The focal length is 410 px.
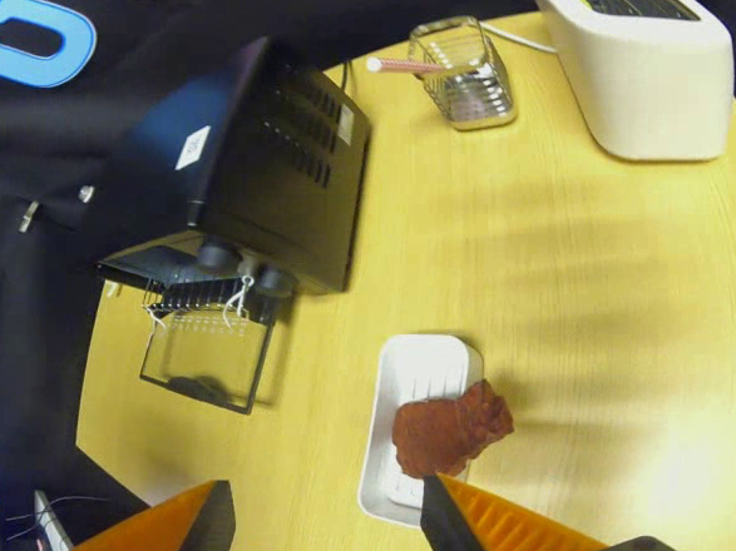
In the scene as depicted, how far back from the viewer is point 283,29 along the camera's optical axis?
0.58 m

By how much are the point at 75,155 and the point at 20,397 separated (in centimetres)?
86.6

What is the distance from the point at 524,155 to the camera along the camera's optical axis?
352mm

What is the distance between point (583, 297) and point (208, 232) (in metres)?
0.28

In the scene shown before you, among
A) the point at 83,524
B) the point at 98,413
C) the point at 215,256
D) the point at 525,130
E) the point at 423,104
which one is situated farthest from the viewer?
the point at 83,524

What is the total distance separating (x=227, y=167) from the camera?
0.940 feet

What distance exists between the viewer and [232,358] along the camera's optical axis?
46.2 cm

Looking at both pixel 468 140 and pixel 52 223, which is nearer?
pixel 468 140

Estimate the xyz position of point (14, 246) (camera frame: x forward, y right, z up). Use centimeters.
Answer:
(91.5, -107.1, 14.9)

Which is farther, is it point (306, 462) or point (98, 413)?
point (98, 413)

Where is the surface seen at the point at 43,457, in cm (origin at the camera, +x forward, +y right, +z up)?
(88.4, -104.1, -65.0)

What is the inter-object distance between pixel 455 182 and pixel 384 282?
0.13m

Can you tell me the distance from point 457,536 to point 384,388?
8.70 inches

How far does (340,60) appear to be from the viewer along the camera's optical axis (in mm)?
653

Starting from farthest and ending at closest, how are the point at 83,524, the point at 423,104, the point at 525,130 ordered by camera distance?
the point at 83,524 → the point at 423,104 → the point at 525,130

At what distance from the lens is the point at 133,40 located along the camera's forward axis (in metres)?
0.55

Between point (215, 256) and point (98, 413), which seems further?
point (98, 413)

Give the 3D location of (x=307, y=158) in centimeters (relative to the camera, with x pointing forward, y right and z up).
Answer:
(36.3, -5.3, 12.5)

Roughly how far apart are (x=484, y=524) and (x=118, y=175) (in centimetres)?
49.6

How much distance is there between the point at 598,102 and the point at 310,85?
0.892ft

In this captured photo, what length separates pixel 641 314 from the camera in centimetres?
25.7

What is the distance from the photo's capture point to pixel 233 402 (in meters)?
0.44

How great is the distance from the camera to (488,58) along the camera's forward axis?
320mm
